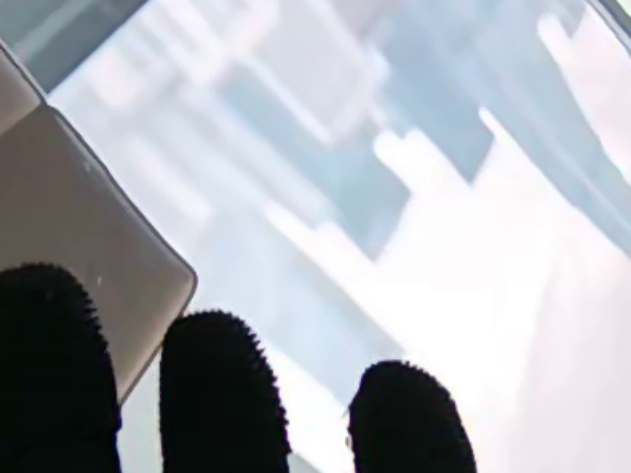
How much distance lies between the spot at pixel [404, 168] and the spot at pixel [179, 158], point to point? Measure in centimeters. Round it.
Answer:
23 cm
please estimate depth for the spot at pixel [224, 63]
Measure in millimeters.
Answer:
706 mm
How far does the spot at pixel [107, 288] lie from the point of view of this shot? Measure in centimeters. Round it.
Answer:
58 cm
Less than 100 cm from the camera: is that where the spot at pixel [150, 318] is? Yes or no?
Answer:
yes
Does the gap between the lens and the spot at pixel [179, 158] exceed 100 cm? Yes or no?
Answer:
no
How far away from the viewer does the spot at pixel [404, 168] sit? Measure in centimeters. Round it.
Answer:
80 cm
